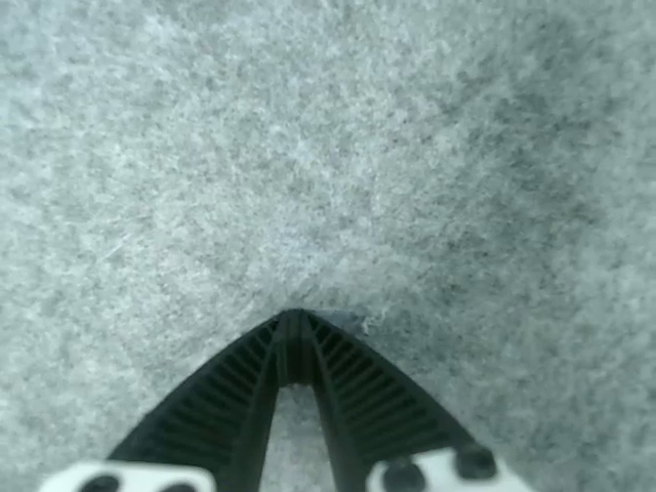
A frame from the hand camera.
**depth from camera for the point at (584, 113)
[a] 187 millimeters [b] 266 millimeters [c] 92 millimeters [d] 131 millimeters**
[d] 131 millimeters

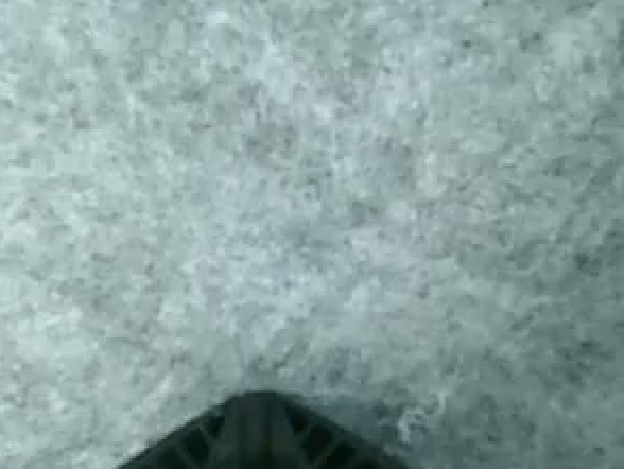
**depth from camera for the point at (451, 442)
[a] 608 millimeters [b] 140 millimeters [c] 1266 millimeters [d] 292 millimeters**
[b] 140 millimeters

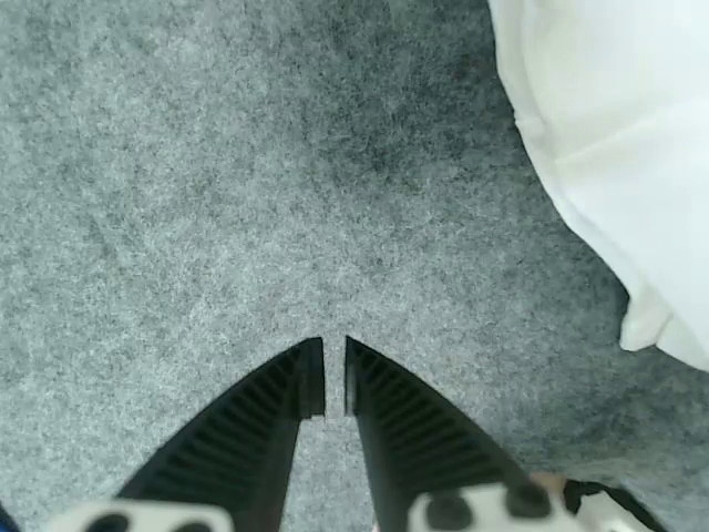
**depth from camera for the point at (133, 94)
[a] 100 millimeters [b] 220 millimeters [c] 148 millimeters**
[c] 148 millimeters

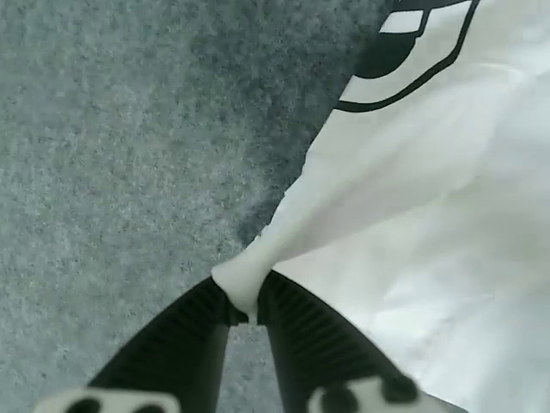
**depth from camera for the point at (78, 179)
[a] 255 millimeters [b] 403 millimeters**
[a] 255 millimeters

